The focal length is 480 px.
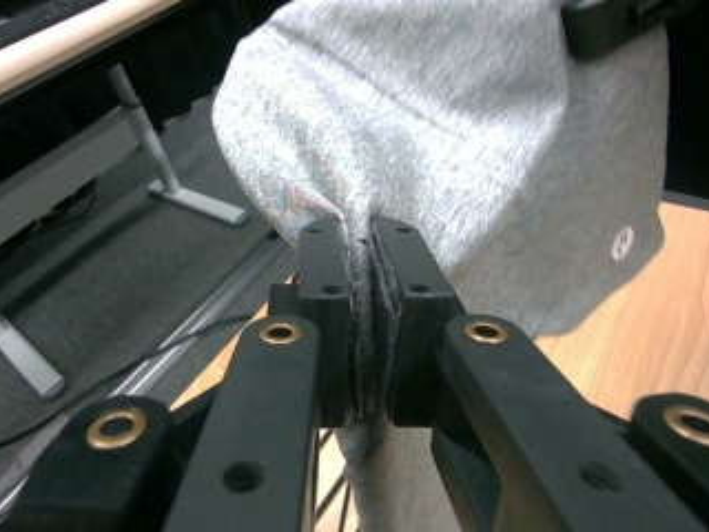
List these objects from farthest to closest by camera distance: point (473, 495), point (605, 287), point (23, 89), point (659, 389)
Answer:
point (23, 89), point (659, 389), point (605, 287), point (473, 495)

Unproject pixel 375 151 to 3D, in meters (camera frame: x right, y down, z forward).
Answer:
(0.006, -0.033, 0.142)

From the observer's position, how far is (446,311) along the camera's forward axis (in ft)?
0.28

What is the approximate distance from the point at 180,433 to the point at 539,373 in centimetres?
5.2

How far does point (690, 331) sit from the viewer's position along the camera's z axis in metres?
0.42

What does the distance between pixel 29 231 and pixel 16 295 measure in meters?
0.32

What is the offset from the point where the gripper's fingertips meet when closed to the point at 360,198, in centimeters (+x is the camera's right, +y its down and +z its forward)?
(-0.1, -2.0, 1.4)

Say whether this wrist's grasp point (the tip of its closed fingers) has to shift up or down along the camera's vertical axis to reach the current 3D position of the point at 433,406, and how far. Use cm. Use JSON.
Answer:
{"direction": "down", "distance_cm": 2.3}

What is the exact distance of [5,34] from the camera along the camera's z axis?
40.49 inches

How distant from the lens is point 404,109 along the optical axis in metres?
0.17

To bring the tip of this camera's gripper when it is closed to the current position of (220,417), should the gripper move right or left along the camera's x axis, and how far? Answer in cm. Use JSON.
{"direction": "left", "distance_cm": 1.9}

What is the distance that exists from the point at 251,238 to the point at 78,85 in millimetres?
765

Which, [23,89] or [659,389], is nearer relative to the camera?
[659,389]

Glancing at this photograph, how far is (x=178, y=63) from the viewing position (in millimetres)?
2157

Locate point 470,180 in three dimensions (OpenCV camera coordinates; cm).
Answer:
(3.4, -2.5, 14.4)

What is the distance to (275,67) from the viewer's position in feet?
0.51

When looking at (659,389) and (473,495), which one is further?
(659,389)

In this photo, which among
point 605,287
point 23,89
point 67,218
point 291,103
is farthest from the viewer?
point 67,218

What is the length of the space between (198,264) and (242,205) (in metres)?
0.30

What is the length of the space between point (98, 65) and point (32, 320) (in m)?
0.92

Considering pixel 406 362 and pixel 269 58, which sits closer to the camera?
pixel 406 362

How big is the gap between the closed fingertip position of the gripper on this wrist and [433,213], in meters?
0.04

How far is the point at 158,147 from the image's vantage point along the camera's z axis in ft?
5.43

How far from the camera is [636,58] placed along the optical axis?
180 millimetres

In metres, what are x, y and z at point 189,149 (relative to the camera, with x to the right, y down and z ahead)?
(-0.721, -0.507, 2.050)

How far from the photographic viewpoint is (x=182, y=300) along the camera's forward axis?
1418 mm

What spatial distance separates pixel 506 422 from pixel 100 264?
176.5 centimetres
